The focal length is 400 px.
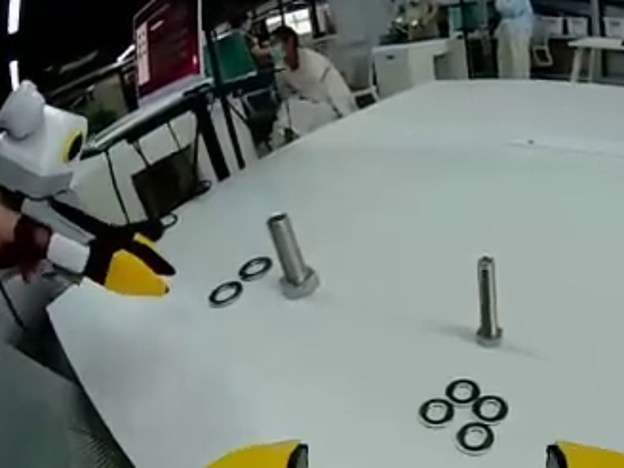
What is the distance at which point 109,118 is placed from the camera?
4.065 metres

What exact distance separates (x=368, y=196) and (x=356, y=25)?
5415 millimetres

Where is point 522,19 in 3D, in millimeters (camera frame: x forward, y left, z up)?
(3305, -1983, 2286)

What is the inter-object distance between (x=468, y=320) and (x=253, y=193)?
1.435 ft

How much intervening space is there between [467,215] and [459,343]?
0.173m

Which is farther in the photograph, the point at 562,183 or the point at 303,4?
the point at 303,4

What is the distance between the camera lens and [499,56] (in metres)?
3.634

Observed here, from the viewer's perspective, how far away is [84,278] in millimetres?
555

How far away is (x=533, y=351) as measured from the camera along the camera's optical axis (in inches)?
8.17

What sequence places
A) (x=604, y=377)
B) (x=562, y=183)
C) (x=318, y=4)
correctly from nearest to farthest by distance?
(x=604, y=377), (x=562, y=183), (x=318, y=4)

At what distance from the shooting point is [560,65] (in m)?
3.725

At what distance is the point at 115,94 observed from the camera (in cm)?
432.9

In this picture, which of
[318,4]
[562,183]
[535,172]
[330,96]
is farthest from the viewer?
[318,4]

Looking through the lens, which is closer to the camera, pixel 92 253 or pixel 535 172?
pixel 92 253

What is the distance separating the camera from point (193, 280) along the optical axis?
0.426 meters

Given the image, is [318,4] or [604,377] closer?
[604,377]

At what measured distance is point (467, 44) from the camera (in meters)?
3.515

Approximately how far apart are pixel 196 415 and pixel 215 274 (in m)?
0.188

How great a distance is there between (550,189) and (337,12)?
5.711m

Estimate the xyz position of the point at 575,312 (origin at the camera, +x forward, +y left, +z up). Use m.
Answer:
(0.220, -0.172, -0.051)

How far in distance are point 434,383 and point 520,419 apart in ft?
0.185

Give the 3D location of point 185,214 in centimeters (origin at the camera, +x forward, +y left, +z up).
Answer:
(64.5, 21.1, 3.6)

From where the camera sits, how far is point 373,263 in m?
0.347
